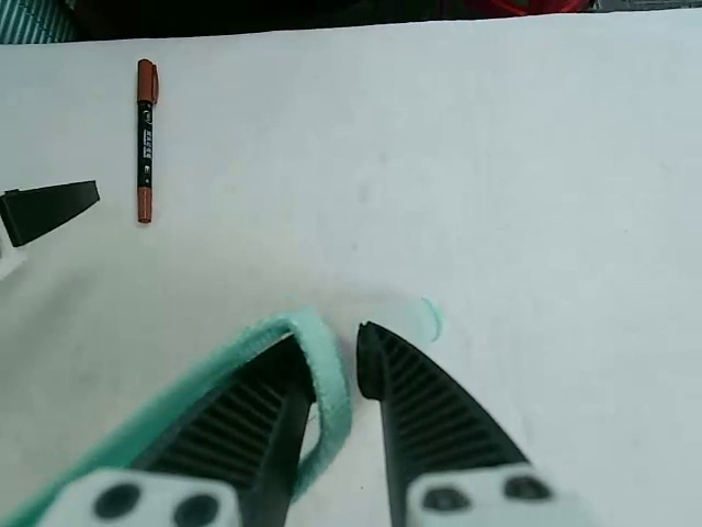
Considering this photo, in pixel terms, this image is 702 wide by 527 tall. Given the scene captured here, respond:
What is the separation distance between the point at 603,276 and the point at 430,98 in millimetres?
151

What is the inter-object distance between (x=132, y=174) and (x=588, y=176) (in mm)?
279

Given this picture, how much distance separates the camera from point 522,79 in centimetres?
31.4

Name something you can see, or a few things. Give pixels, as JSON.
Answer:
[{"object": "pouch", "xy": [331, 389]}, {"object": "pen", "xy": [144, 136]}]

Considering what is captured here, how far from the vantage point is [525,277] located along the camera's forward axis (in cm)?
29.3

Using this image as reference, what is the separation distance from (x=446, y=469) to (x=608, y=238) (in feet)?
0.84

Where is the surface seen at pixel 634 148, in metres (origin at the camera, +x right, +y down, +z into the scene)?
(0.169, -0.071, 0.306)

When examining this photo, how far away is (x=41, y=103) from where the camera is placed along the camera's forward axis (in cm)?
31.4

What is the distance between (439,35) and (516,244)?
0.470 feet

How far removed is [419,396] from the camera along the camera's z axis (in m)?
0.10

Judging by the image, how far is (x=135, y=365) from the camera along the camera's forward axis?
283mm

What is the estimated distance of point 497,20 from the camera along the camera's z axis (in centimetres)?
32.1

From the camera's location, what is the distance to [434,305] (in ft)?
0.95

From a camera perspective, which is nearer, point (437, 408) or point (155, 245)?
point (437, 408)

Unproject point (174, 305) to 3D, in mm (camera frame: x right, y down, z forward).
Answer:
(-109, 24, 290)

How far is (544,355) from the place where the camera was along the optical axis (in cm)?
28.5

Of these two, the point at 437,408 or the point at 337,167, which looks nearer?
the point at 437,408
